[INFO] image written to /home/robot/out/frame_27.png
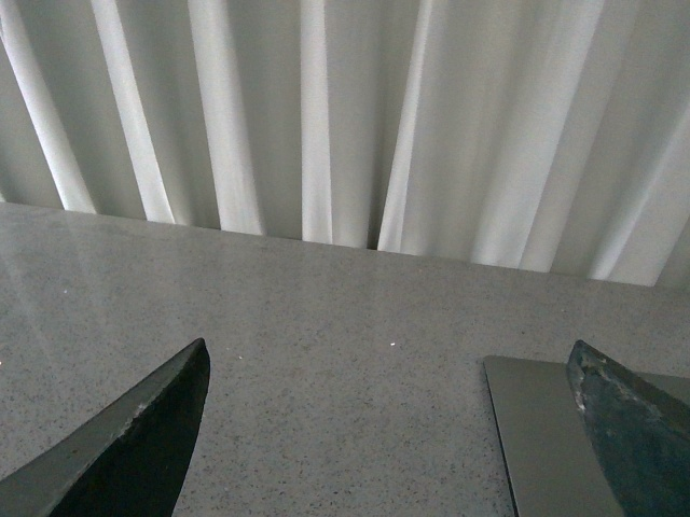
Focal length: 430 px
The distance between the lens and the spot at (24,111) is 69.7 cm.
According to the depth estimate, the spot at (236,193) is 69.2 cm from the camera.
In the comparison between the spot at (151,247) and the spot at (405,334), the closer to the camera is the spot at (405,334).
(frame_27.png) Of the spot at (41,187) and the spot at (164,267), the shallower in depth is the spot at (164,267).
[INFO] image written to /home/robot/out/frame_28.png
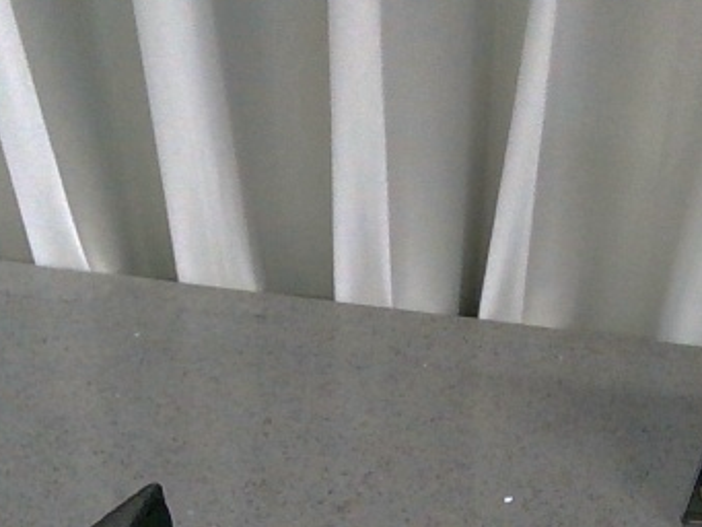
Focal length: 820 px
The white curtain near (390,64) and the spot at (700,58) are 22.4 cm apart.
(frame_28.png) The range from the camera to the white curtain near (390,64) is 59.6 cm.
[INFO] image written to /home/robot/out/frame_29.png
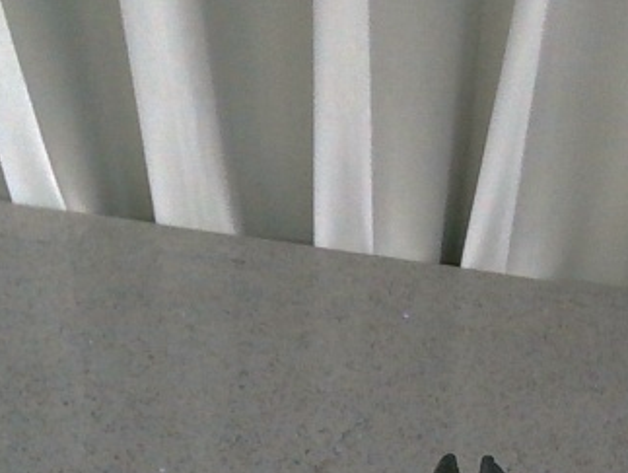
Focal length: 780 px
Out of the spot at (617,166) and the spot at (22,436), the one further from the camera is the spot at (617,166).
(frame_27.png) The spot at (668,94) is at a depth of 53.3 cm.
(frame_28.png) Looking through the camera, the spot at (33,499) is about 50.3 cm away.
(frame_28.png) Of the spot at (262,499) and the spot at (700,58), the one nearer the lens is the spot at (262,499).
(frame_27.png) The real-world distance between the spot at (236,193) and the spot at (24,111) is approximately 37.5 cm.
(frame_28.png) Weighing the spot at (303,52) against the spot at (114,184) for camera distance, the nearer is the spot at (303,52).
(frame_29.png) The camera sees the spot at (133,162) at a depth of 70.9 cm.
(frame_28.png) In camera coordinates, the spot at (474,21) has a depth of 60.3 cm.
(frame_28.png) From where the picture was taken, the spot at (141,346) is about 66.1 cm away.
